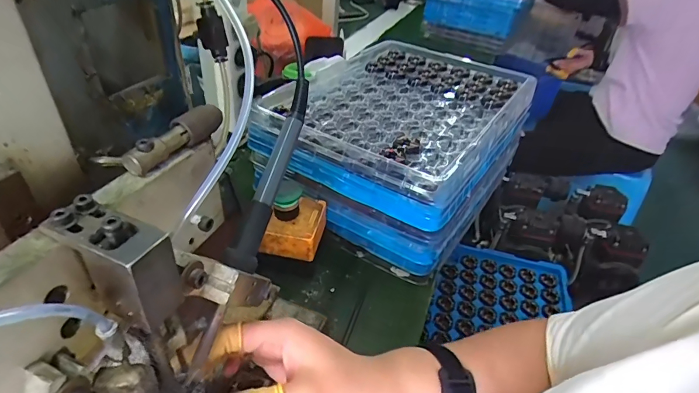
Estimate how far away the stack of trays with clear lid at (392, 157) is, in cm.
60.1
